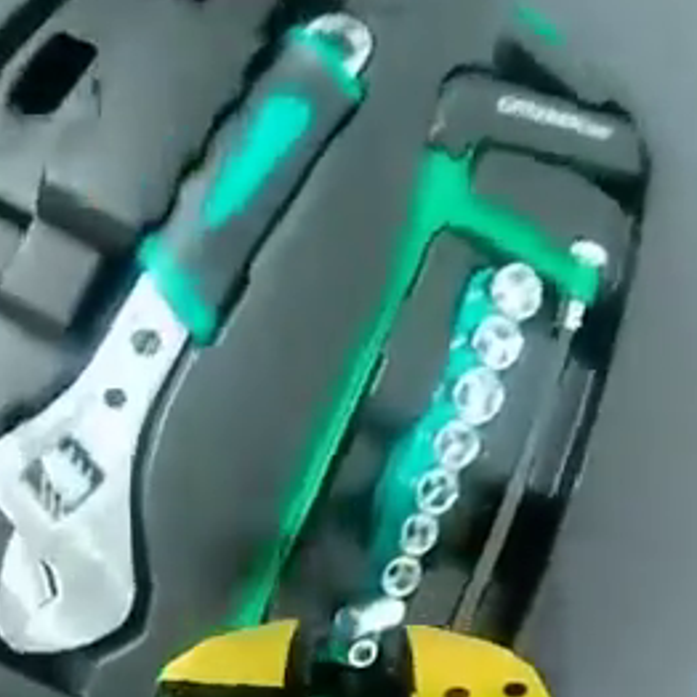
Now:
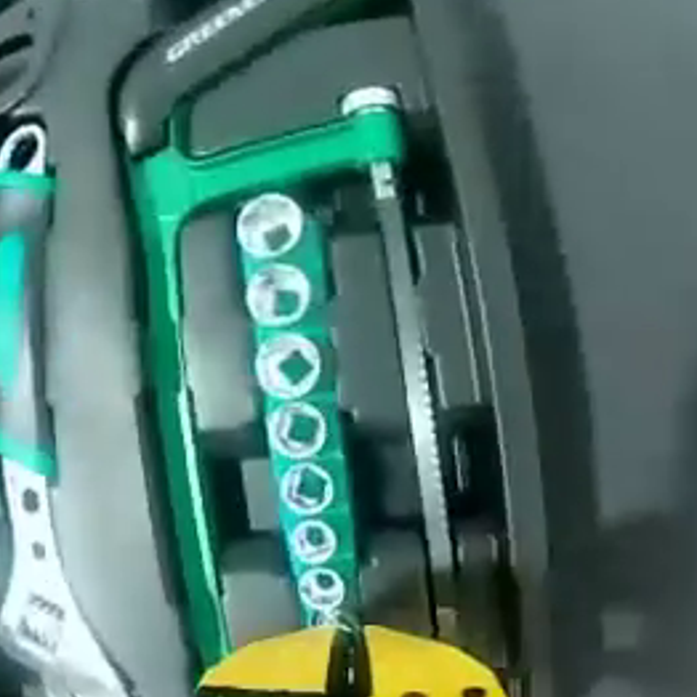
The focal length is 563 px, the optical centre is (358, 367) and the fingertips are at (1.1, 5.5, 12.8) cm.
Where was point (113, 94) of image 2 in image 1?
[443, 82]
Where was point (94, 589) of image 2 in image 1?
[168, 475]
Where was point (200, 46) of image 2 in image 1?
[523, 119]
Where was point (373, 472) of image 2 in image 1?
[467, 504]
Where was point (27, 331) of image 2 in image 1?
[271, 192]
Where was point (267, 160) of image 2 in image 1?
[516, 237]
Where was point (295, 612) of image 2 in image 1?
[357, 585]
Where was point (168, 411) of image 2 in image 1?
[353, 359]
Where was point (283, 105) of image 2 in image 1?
[540, 207]
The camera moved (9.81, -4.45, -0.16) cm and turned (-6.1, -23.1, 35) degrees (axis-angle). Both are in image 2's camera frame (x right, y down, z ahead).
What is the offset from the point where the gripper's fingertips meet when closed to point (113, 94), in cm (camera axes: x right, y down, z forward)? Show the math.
Match in image 1: (443, 82)
Lens distortion: too large to triangulate
Estimated depth ≈ 14.6 cm
Right of the camera ≈ -7.5 cm
Down from the camera ≈ -8.4 cm
From the fingertips = (right, down, depth) − fingertips = (-7.5, -8.4, 14.6) − (1.1, 5.5, 12.8) = (-8.6, -13.9, 1.8) cm
Is that point where the fingertips would close? no
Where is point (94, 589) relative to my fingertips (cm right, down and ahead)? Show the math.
Match in image 1: (168, 475)
Lens distortion: too large to triangulate
Estimated depth ≈ 13.6 cm
Right of the camera ≈ -7.4 cm
Down from the camera ≈ 6.2 cm
From the fingertips = (right, down, depth) − fingertips = (-7.4, 6.2, 13.6) − (1.1, 5.5, 12.8) = (-8.5, 0.7, 0.8) cm
Is that point where the fingertips would close? no
